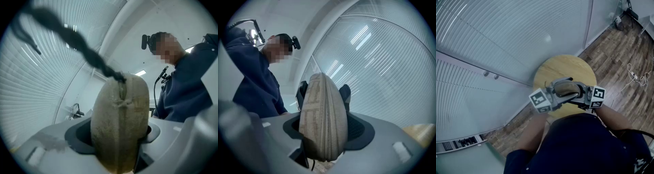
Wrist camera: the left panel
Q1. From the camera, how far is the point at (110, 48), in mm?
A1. 2122 mm

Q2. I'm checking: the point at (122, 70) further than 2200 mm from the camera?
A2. Yes

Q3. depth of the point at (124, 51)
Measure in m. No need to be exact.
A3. 1.99 m

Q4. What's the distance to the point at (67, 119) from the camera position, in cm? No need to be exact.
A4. 133 cm

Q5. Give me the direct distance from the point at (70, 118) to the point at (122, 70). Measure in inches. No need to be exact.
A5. 137 in

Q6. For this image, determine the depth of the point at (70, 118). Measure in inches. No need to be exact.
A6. 64 in

